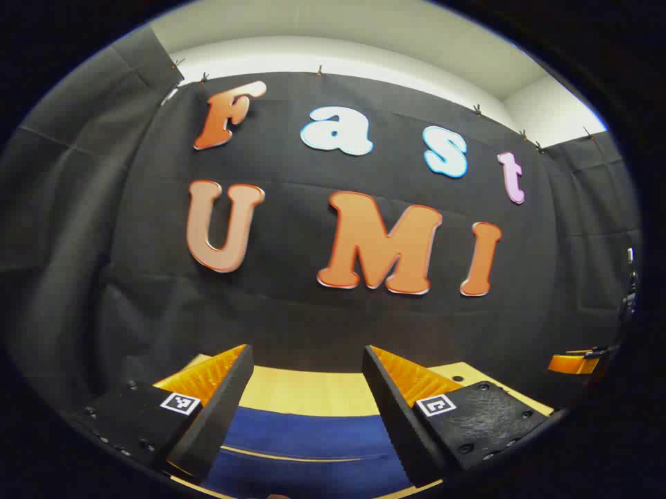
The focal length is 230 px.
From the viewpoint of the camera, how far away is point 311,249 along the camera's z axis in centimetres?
57.4

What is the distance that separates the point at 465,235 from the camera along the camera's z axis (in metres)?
0.595

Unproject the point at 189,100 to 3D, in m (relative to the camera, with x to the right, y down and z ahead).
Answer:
(-0.498, -0.634, 0.502)

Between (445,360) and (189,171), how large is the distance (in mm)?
1129

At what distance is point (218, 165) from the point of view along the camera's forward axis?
1.743ft

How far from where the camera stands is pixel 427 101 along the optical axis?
0.552 m

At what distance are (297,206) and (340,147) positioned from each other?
0.224 metres

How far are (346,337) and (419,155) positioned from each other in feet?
2.113

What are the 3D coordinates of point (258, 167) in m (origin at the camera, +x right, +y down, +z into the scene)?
(-0.197, -0.256, 0.541)

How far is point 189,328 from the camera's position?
557 millimetres

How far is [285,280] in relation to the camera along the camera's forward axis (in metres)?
0.577

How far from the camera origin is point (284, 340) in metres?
0.593

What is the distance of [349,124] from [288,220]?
37.0 cm

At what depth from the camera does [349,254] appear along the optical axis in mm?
575

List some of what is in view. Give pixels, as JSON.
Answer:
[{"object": "cloth", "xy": [311, 432]}]
